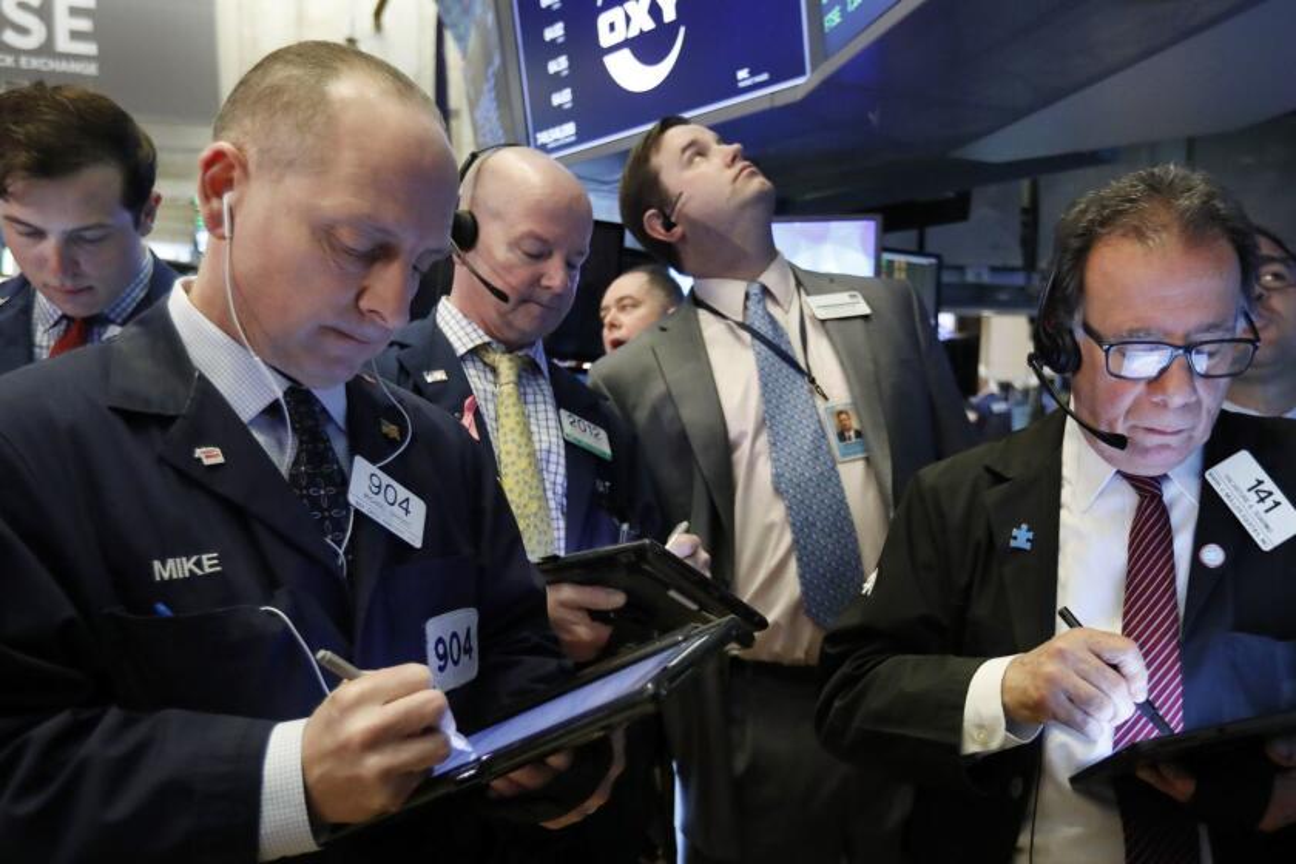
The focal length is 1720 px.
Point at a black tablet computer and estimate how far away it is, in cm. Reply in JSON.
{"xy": [577, 710], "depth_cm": 110.4}
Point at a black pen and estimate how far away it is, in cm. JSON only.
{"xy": [1137, 705], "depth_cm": 127.9}
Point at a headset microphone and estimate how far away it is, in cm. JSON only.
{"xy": [1096, 432], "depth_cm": 136.2}
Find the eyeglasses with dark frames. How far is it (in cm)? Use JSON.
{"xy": [1167, 352], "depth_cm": 133.0}
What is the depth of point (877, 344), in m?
1.931
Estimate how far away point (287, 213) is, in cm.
117.8
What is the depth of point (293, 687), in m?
1.135
